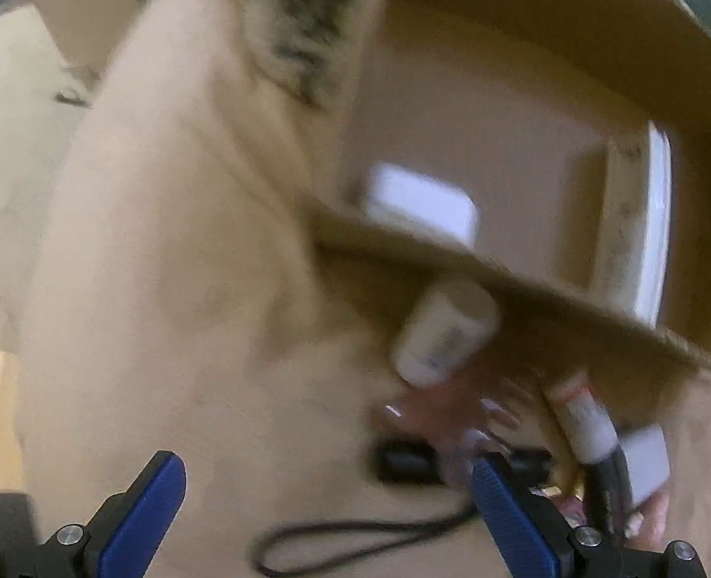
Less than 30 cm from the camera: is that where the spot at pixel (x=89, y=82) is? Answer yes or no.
No

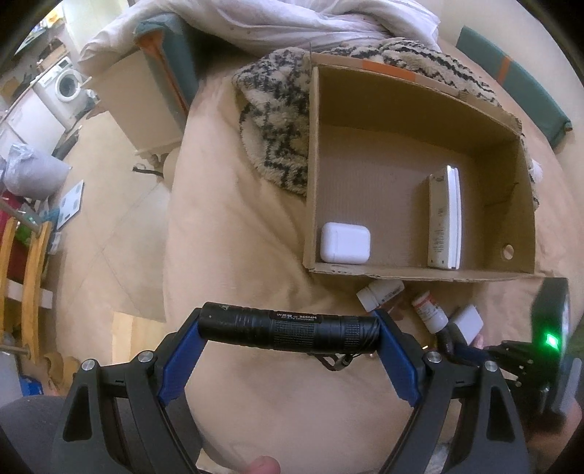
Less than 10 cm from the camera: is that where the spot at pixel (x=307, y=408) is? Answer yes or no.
No

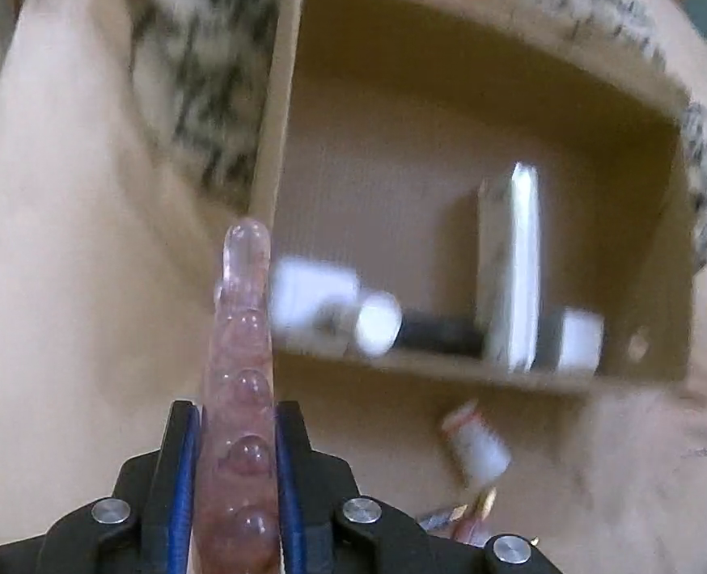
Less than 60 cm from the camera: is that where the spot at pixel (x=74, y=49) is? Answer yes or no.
Yes

